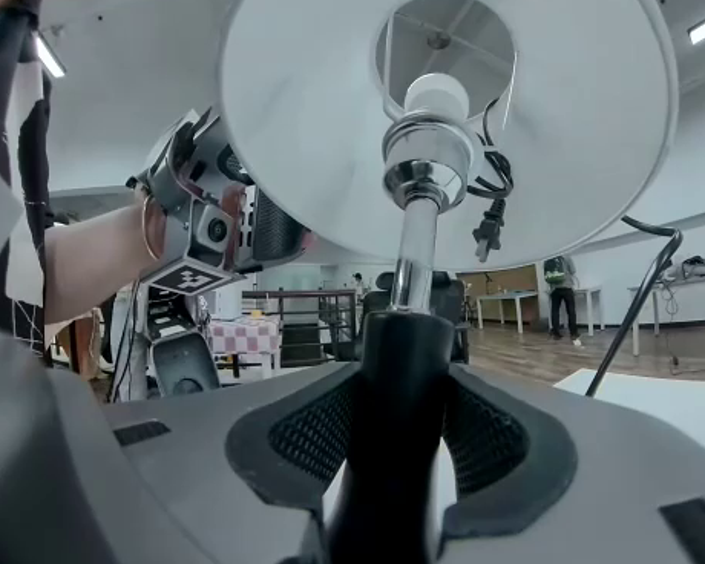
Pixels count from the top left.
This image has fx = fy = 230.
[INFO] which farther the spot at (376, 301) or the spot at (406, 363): spot at (376, 301)
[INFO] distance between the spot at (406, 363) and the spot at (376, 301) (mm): 1971
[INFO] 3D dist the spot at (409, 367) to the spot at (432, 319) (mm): 20
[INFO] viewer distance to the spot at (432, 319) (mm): 86
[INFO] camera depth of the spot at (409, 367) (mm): 85
